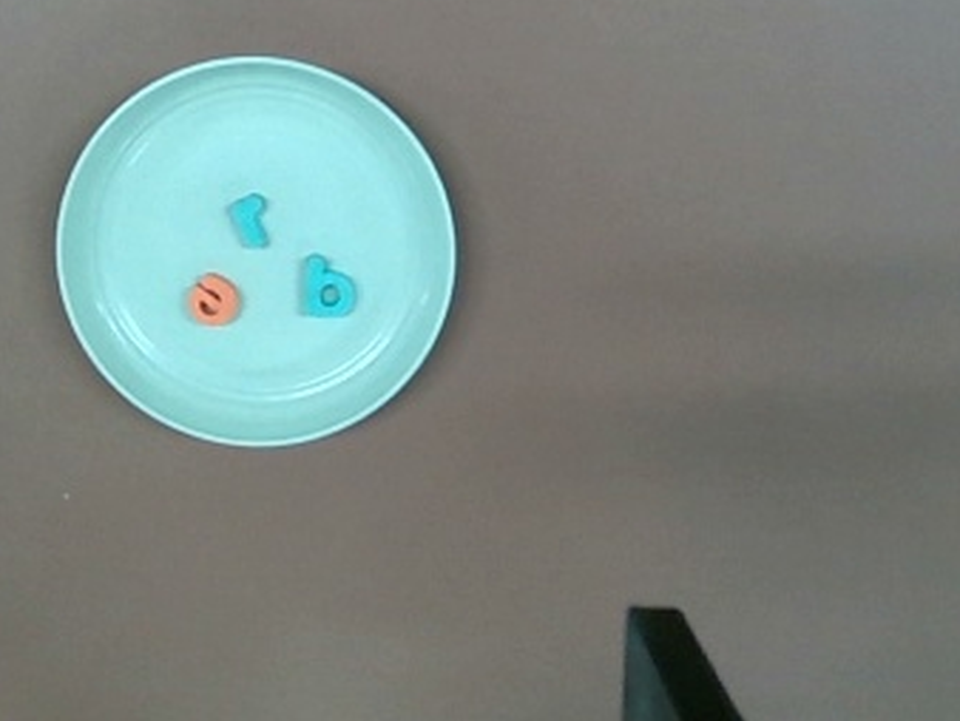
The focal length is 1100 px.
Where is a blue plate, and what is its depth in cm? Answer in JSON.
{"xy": [254, 228], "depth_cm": 56.4}
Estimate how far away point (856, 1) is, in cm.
55.2
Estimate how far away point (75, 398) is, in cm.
58.8
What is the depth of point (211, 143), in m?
0.558
